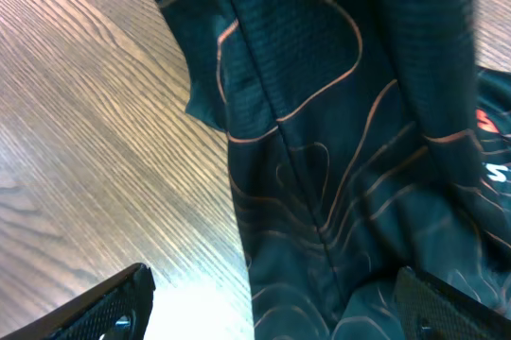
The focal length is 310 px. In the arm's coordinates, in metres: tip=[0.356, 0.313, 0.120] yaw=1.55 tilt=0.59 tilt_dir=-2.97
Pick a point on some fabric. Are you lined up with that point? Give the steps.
Fabric: at (403, 149)
Spot straight below the gripper: (295, 246)
Gap right in the image ≈ 0.070 m
Gap up in the image ≈ 0.062 m
Image right, in the arm's axes = (cos(yaw), sin(yaw)) = (cos(1.55), sin(1.55)) = (0.021, 1.000)
Image up, in the arm's axes = (-sin(yaw), cos(yaw)) = (-1.000, 0.021)
Move = gap right * image right + gap up * image up = 0.070 * (0.021, 1.000) + 0.062 * (-1.000, 0.021) = (-0.061, 0.071) m
Goal = tip + move = (0.356, 0.313) + (-0.061, 0.071) = (0.295, 0.384) m
Distance to move = sqrt((-0.061)^2 + 0.071^2) = 0.094 m
Lined up (within 0.02 m)? 0.094 >= 0.02, so no
